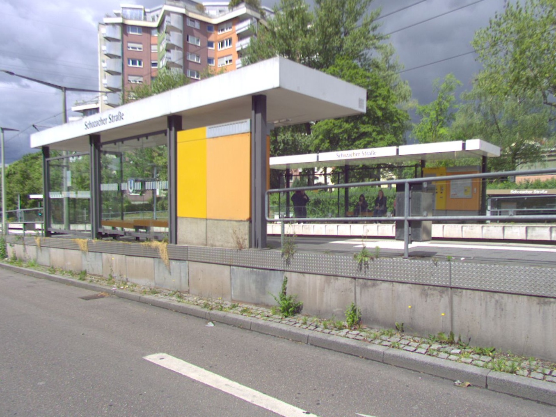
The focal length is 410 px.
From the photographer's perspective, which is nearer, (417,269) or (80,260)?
(417,269)

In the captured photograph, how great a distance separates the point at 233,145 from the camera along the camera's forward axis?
21.8ft

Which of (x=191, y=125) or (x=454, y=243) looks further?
(x=191, y=125)

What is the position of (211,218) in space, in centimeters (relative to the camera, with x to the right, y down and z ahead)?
(-112, 18, 697)

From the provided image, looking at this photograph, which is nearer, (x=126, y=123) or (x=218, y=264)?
(x=218, y=264)

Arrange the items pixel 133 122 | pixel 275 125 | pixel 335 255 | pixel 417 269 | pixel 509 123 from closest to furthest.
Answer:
pixel 417 269 → pixel 335 255 → pixel 275 125 → pixel 133 122 → pixel 509 123

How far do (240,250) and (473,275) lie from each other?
3.56 metres

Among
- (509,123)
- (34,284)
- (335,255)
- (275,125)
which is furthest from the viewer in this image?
(509,123)

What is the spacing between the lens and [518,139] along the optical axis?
3208 centimetres

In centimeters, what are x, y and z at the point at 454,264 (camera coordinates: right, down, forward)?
(182, 56, 415)

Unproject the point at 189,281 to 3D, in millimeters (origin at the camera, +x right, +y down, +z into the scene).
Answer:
(-1577, 1269, 7394)

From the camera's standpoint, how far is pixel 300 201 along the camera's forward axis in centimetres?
1901

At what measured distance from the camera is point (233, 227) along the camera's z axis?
21.7 ft

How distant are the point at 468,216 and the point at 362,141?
3172 centimetres

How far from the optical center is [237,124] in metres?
6.60

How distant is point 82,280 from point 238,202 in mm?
5319

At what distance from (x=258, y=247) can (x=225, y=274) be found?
88cm

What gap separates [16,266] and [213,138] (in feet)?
33.1

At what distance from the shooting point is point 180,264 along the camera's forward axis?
7620 mm

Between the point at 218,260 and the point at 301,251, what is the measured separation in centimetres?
171

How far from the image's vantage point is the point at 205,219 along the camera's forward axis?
715 centimetres

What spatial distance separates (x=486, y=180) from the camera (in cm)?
1420

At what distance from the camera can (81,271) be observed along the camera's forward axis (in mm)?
10798
